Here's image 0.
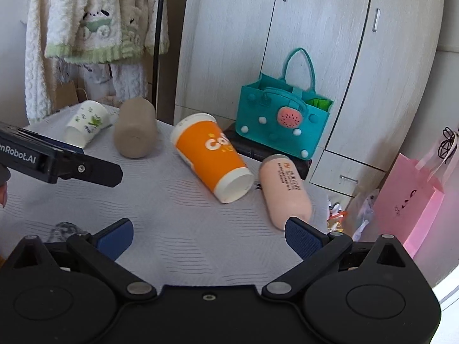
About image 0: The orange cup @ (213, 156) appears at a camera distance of 33.3 centimetres.
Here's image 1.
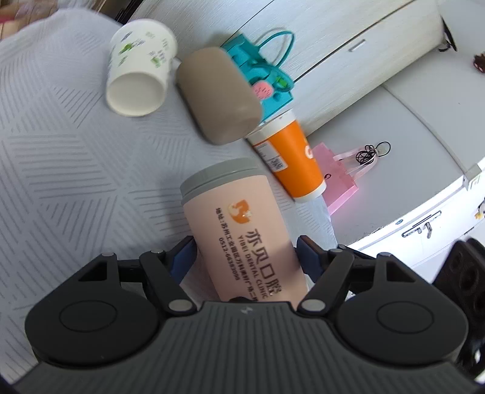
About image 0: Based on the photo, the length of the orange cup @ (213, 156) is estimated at 15.3 centimetres.
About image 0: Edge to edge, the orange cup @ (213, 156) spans 7.1 centimetres.
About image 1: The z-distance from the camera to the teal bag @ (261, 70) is 64.8 centimetres.
